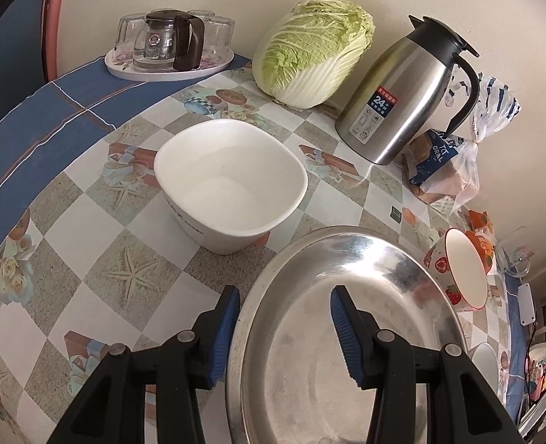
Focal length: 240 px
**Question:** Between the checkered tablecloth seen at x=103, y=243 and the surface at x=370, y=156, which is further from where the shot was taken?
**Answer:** The surface at x=370, y=156

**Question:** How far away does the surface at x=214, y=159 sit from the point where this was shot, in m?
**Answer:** 0.221 metres

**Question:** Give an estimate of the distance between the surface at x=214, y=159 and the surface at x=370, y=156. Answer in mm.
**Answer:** 269 millimetres

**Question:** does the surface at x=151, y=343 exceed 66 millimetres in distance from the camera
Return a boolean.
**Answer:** True

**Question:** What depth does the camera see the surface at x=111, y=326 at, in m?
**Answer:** 0.135 metres

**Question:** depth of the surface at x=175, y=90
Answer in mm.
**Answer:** 305 millimetres

